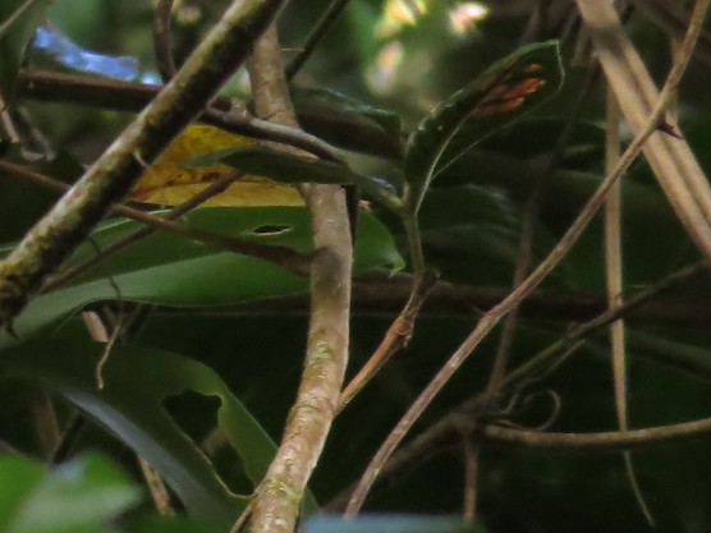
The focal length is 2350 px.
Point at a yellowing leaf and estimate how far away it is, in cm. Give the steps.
Pixel: (200, 178)
Opposite edges: (145, 169), (298, 192)
Span in the image = √((298 − 145)² + (192 − 169)²) = 155 px
Actual span ≈ 5.8 cm
Distance from the camera = focal length × actual span / span in the image = 2350 × 5.8 / 155 = 87.9 cm
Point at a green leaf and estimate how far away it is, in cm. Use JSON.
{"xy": [182, 262], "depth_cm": 87.6}
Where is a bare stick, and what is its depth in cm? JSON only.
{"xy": [319, 336], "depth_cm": 76.5}
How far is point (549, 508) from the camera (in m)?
1.074
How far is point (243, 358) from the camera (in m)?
1.071
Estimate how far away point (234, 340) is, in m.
1.070
